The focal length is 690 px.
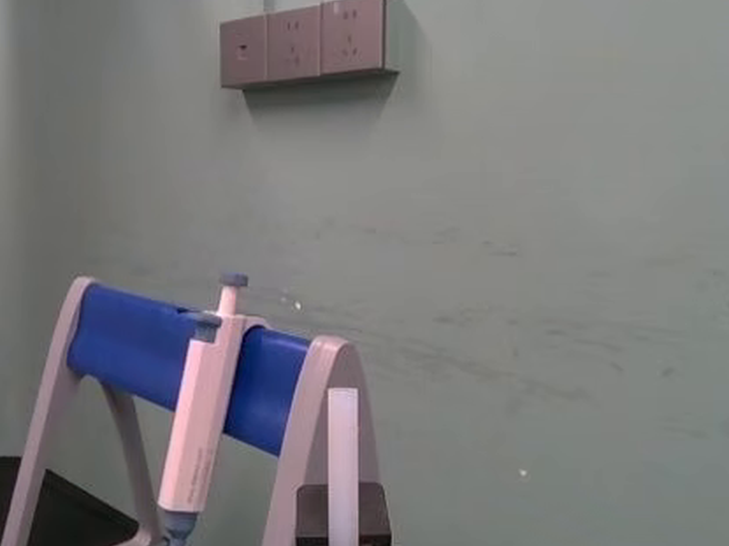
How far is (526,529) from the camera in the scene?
75.5 centimetres

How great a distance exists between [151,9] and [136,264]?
1.320ft

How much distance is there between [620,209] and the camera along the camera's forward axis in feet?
2.202

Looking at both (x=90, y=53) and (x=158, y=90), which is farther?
(x=90, y=53)

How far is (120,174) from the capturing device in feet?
3.641

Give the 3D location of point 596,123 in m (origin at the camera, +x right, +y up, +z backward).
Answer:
(0.219, 0.143, -0.677)

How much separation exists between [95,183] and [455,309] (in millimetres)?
703

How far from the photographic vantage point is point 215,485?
3.324ft

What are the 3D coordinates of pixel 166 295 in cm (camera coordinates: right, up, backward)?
(-31.2, -3.6, -106.4)

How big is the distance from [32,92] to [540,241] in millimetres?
1013

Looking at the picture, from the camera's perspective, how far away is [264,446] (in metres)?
0.407

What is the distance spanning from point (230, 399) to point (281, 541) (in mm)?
93

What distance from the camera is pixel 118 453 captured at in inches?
46.80

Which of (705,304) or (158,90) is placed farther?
(158,90)

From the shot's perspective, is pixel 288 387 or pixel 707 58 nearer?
pixel 288 387

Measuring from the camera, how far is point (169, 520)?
40.6 centimetres

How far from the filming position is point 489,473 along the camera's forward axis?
0.773 metres

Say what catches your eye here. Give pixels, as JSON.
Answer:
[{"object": "rod", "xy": [343, 483]}]
